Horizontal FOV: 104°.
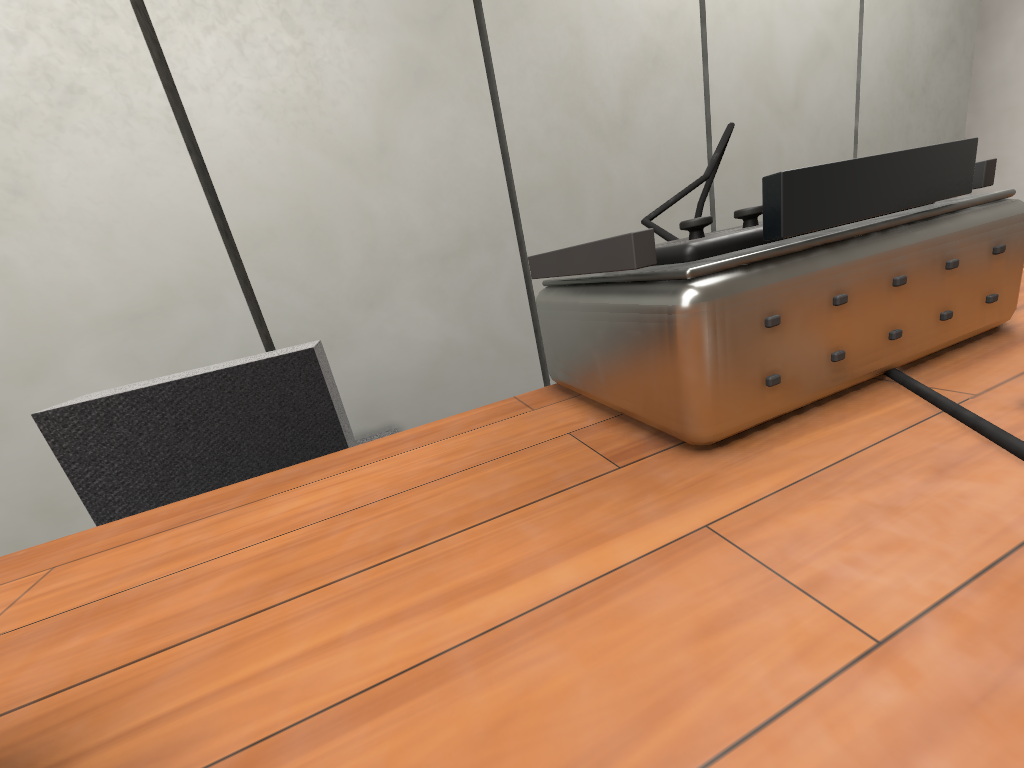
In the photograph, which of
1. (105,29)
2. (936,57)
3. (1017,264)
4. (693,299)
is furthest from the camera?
(936,57)

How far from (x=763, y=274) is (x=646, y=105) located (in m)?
1.60

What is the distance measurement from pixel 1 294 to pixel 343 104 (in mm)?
1104

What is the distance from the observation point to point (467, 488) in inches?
19.59

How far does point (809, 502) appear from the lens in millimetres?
356

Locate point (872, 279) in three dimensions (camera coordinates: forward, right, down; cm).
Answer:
(49.1, 44.6, -12.9)

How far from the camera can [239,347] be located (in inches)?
51.92

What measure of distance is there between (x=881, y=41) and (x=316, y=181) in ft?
9.17

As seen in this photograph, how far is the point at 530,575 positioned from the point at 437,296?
1.30 meters

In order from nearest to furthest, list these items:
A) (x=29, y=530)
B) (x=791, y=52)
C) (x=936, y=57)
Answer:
1. (x=29, y=530)
2. (x=791, y=52)
3. (x=936, y=57)

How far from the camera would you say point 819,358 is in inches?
19.17

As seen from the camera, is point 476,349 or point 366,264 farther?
point 476,349

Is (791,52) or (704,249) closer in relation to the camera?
(704,249)

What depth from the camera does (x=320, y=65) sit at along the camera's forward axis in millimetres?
1238

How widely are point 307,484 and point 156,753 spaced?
0.36m

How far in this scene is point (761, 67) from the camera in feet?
5.85

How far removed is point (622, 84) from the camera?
158.1 cm

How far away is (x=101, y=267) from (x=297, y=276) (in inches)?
20.08

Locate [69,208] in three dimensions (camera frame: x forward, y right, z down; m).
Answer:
(1.111, -1.239, -0.492)

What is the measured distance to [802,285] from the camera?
45.1cm

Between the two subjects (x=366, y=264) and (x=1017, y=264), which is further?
(x=366, y=264)

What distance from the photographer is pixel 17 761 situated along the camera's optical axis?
0.891ft

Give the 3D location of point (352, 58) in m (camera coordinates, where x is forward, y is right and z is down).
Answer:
(1.263, -0.508, -1.036)
